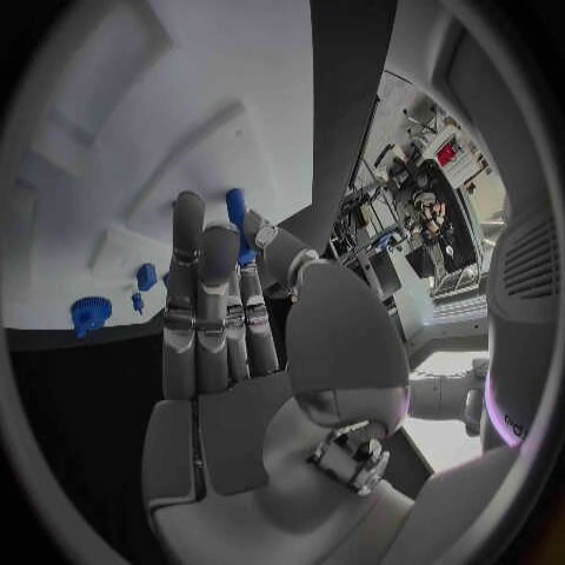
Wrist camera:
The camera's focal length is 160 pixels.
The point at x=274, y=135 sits 10.3 cm from the camera.
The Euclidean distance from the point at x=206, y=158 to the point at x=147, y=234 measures 7.9 cm.
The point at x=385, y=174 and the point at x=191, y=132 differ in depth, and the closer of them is the point at x=191, y=132.
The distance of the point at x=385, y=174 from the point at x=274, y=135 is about 263.5 cm.
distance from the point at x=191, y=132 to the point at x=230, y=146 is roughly 2.9 cm
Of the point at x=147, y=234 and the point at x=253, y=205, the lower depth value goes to the point at x=147, y=234.
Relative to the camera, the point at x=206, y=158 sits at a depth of 8.8 cm.
